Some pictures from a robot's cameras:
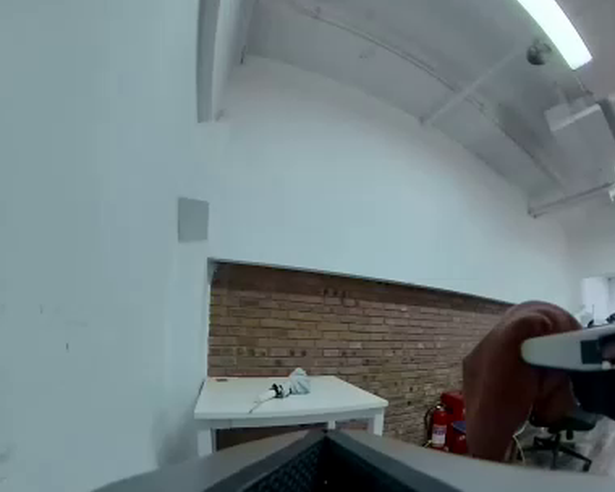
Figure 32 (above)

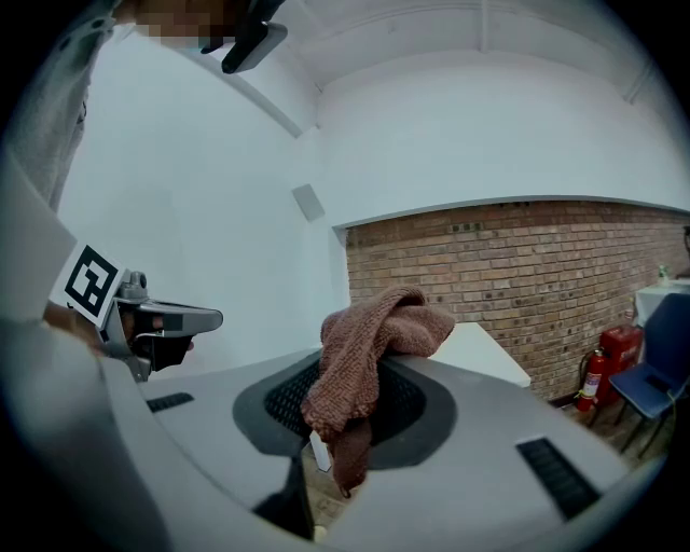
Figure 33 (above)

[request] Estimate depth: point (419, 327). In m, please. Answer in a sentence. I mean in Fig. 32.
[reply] From where the picture was taken, point (419, 327) is about 1.81 m away.
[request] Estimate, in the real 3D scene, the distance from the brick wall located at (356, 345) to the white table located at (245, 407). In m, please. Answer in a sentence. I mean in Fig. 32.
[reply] The segment joining the brick wall located at (356, 345) and the white table located at (245, 407) has a length of 1.01 m.
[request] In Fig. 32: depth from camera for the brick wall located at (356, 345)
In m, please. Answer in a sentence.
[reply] Relative to the camera, the brick wall located at (356, 345) sits at a depth of 1.59 m.
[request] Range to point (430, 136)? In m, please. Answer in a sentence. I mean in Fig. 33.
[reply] The camera sees point (430, 136) at a depth of 0.79 m.
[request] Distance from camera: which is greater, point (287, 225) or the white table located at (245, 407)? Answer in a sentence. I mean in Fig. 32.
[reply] Between point (287, 225) and the white table located at (245, 407), the object deeper in the scene is point (287, 225).
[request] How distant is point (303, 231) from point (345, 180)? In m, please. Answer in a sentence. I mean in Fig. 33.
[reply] The distance from point (345, 180) to point (303, 231) is 0.46 m.
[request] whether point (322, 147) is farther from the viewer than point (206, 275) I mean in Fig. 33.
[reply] yes
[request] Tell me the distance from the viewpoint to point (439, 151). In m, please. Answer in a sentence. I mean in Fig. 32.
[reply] Point (439, 151) sits 2.35 m from the camera.
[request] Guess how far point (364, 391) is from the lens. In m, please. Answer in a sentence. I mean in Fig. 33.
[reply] The z-distance from the camera to point (364, 391) is 0.07 m.
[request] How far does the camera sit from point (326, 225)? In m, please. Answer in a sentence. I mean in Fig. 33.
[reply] The distance between the camera and point (326, 225) comes out to 1.04 m.
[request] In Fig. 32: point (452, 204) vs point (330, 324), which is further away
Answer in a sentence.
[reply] Of point (452, 204) and point (330, 324), the one sitting further away is point (452, 204).
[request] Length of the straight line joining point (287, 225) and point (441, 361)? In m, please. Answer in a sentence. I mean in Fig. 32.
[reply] A straight line from point (287, 225) to point (441, 361) would be 1.71 m long.
